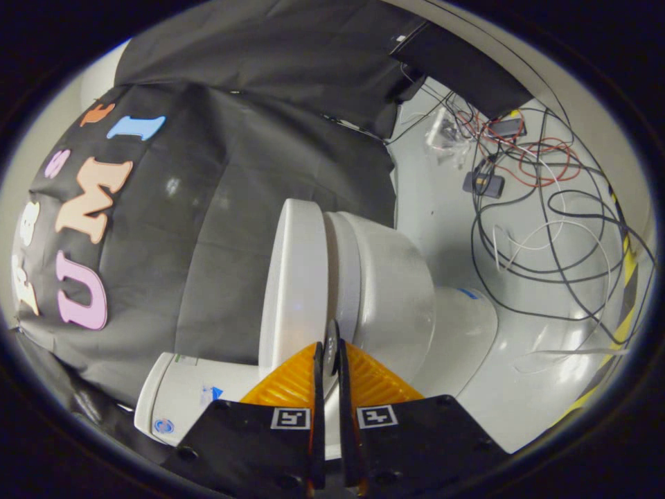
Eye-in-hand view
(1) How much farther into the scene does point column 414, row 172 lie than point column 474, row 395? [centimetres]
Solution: 38.9 cm
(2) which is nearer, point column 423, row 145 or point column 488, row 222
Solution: point column 488, row 222
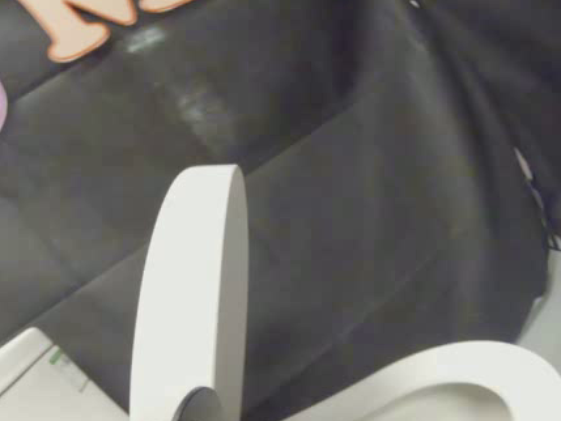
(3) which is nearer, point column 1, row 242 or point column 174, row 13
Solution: point column 1, row 242
